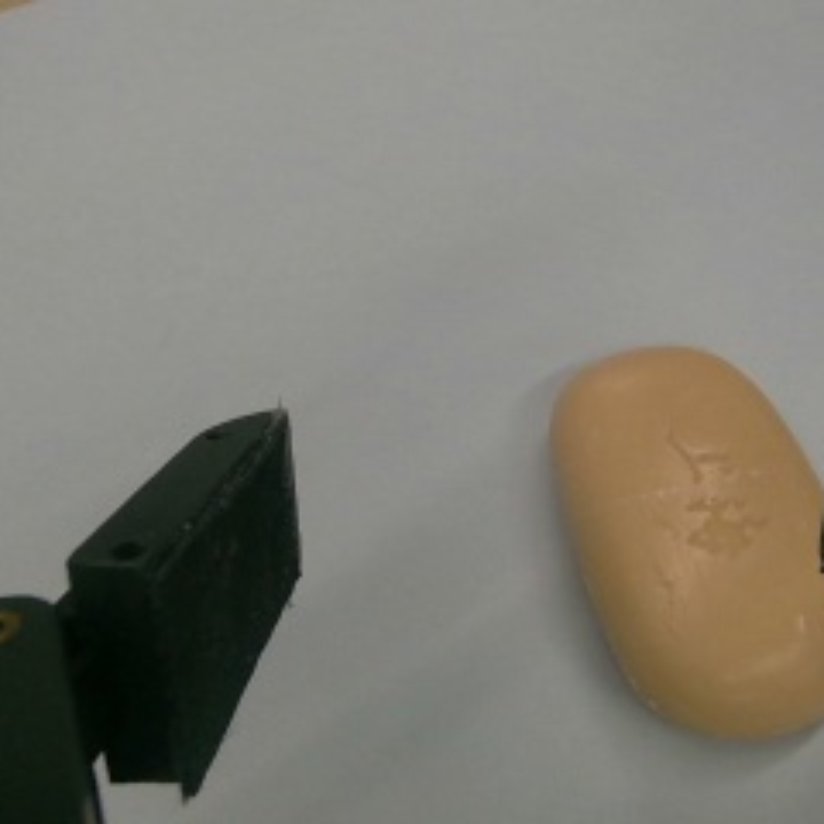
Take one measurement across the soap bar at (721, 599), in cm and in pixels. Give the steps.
Real size ≈ 8.9 cm
Opposite edges: (648, 349), (762, 737)
Size in pixels = √((762 − 648)² + (737 − 349)²) = 404 px
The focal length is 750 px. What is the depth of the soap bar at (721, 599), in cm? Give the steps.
Depth = focal length × real size ÷ size in pixels = 750 × 8.9 ÷ 404 = 16.5 cm
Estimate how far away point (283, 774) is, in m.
0.152
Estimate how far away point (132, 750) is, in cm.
6.8
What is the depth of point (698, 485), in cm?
15.9
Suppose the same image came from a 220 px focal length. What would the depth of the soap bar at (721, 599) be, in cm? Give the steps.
Depth = focal length × real size ÷ size in pixels = 220 × 8.9 ÷ 404 = 4.8 cm
